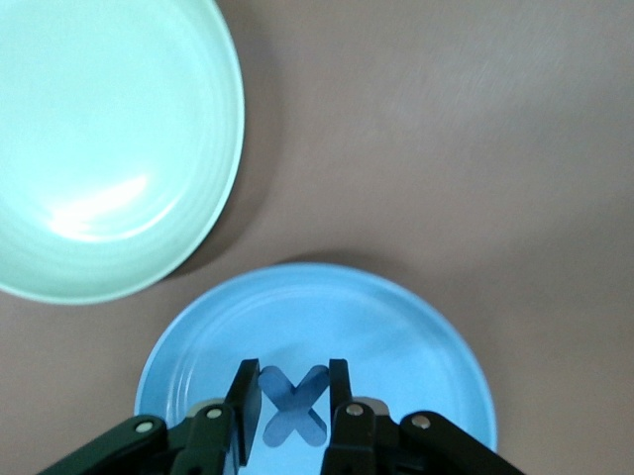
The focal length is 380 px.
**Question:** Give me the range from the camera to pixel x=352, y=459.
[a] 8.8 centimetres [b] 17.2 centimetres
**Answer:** [a] 8.8 centimetres

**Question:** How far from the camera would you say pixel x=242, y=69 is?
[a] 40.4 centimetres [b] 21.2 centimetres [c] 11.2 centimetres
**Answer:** [b] 21.2 centimetres

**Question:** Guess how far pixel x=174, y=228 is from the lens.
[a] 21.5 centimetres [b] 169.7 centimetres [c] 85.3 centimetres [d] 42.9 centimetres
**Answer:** [a] 21.5 centimetres

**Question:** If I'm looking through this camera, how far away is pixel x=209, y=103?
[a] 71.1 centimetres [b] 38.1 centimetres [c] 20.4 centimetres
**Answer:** [c] 20.4 centimetres

